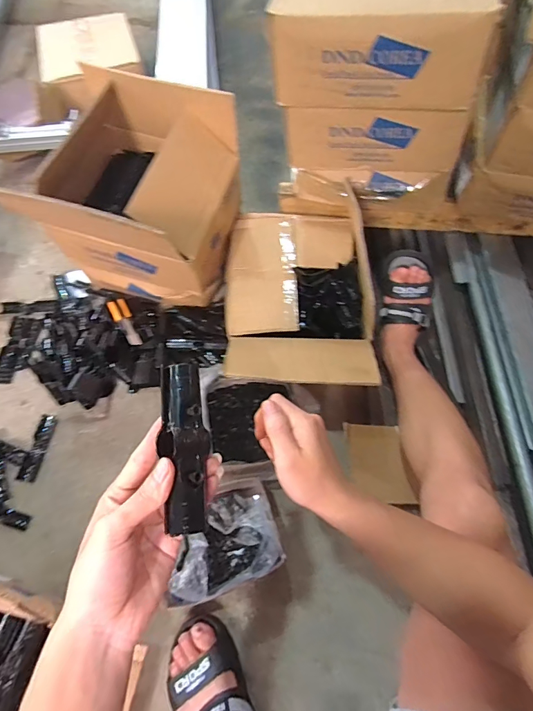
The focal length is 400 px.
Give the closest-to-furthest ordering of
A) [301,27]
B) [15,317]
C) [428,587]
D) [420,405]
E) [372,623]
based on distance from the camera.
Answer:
[428,587] < [301,27] < [420,405] < [372,623] < [15,317]

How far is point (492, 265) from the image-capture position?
2.898 feet

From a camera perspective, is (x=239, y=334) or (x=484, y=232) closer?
(x=239, y=334)

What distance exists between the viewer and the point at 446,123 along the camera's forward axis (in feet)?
2.024

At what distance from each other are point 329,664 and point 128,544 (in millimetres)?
565

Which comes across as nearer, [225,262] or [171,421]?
[171,421]

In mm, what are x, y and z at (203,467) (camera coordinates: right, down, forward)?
(-50, 90, 338)

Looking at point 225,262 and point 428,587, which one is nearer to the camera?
point 428,587

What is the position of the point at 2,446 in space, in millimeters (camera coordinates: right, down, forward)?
(-524, 176, 841)

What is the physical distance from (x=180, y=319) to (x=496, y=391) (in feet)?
2.243

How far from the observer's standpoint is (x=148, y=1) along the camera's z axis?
5.117 ft

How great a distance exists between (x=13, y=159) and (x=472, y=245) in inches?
50.93

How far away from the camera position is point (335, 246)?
914 millimetres

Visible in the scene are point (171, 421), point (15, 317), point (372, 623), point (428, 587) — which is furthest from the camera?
point (15, 317)

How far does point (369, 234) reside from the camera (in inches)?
38.61

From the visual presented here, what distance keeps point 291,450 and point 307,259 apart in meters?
0.526

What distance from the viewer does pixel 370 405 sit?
2.685 feet

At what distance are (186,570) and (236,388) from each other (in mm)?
319

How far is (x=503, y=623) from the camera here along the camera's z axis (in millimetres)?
382

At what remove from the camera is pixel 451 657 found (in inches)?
18.56

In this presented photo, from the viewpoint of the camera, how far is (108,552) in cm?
29.9

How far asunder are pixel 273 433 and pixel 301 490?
0.062 m

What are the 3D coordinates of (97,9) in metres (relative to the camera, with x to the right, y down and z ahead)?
(-0.635, -1.306, 1.430)
